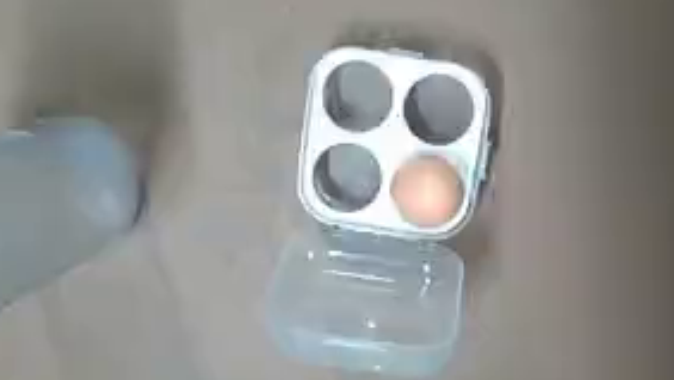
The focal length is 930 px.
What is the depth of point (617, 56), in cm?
54.8
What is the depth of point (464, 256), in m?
0.586
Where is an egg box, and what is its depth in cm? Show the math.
Position in the image: (366, 287)
Opposite edges: (298, 196), (465, 226)
Span in pixels = sqrt((465 - 298)^2 + (226 - 196)^2) = 170 px
Actual span ≈ 10.1 cm
Distance from the camera = focal length * actual span / span in pixels = 930 * 10.1 / 170 = 55.3 cm
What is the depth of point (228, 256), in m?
0.590
